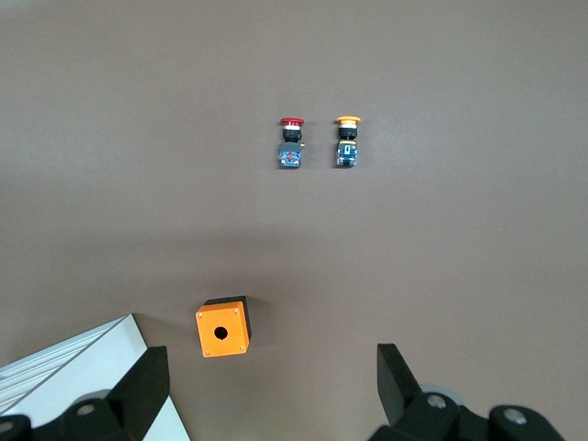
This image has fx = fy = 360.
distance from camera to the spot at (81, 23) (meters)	0.58
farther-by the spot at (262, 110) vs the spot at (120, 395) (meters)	0.48
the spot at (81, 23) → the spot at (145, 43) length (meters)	0.11
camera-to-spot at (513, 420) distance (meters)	0.09
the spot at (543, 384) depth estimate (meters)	0.63
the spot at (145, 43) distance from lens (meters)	0.58
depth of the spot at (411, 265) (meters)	0.61
